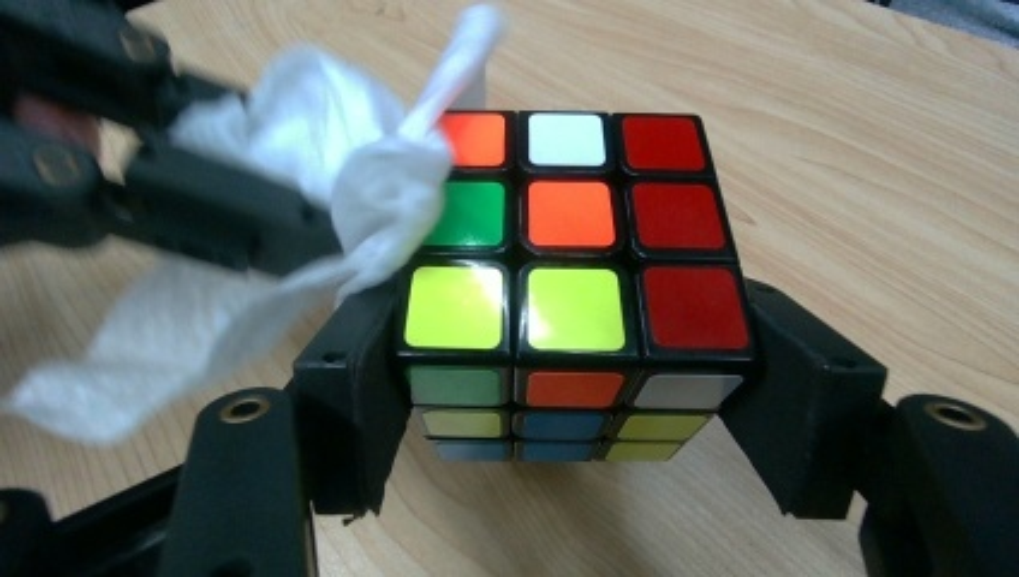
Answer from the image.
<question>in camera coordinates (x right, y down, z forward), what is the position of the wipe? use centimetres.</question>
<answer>(-3.3, -2.7, 9.1)</answer>
